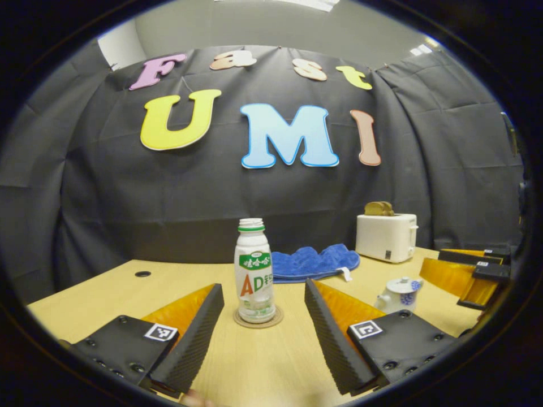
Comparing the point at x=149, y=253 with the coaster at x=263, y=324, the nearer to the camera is the coaster at x=263, y=324.
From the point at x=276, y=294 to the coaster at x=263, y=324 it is 5.5 inches.
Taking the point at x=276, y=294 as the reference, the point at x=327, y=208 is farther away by 11.8 inches.
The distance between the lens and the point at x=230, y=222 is 24.8 inches.
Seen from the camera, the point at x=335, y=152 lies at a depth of 27.9 inches.
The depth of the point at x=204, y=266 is 23.0 inches.
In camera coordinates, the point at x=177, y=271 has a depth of 20.2 inches.
